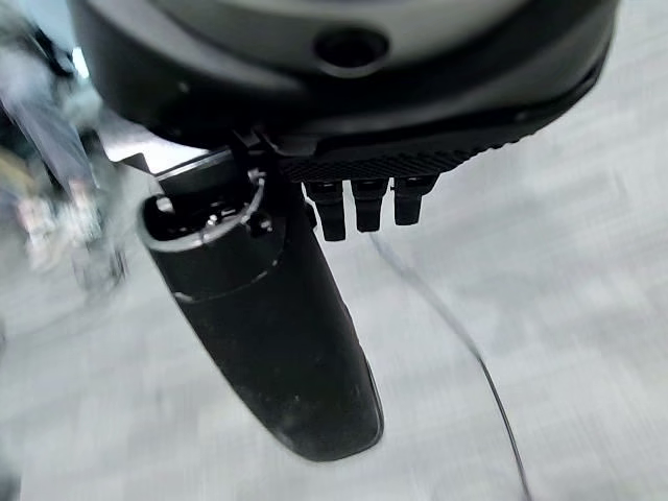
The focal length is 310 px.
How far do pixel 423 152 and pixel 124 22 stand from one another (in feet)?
0.164

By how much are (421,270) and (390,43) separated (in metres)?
0.717

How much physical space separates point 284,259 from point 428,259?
71.6 cm

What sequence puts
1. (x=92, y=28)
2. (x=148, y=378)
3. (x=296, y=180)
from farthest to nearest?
(x=148, y=378) → (x=296, y=180) → (x=92, y=28)

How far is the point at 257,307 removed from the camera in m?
0.064

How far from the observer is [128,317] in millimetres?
1067

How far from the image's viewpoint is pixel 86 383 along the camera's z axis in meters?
1.002

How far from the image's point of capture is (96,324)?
1.125 metres

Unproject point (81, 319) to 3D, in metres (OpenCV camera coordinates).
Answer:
(-0.927, 0.225, 1.173)

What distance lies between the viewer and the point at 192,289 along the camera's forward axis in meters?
0.061

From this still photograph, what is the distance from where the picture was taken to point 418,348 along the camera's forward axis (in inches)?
25.86

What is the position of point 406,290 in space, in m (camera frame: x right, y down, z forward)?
(0.171, 0.071, 0.718)

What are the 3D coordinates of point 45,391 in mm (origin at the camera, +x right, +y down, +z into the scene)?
(-974, 452, 1067)

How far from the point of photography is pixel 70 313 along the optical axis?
1.229 m

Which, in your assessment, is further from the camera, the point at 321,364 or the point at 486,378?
the point at 486,378

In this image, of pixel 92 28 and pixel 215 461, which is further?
pixel 215 461

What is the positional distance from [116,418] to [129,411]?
1.91 inches

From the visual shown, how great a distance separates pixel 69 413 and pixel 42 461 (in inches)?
5.81

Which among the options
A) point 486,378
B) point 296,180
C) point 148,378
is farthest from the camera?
point 148,378

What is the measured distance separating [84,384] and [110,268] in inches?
17.17

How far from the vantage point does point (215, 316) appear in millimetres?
64

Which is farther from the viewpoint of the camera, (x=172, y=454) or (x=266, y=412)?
(x=172, y=454)

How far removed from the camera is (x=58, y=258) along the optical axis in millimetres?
1380
